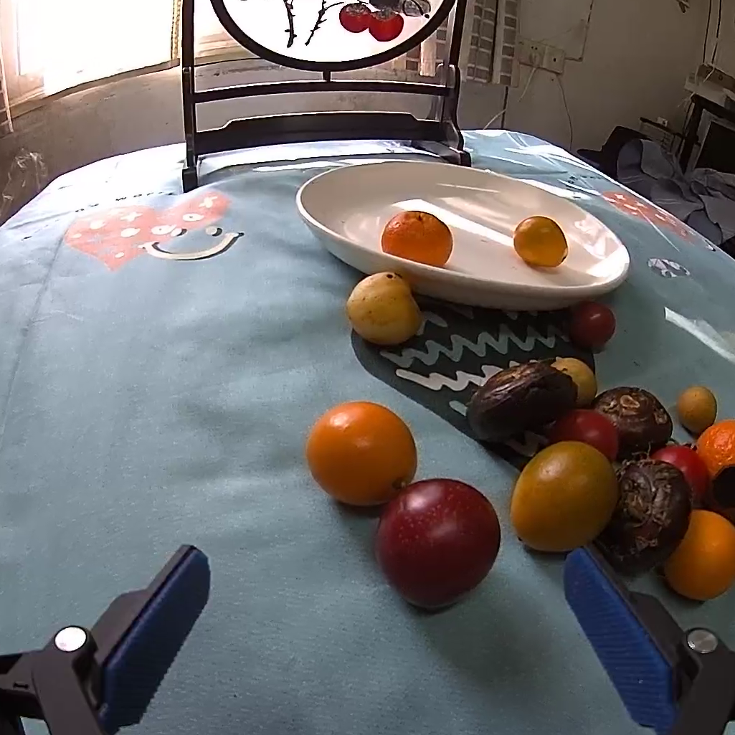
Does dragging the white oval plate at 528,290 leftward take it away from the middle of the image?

No

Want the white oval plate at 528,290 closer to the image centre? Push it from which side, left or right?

Right

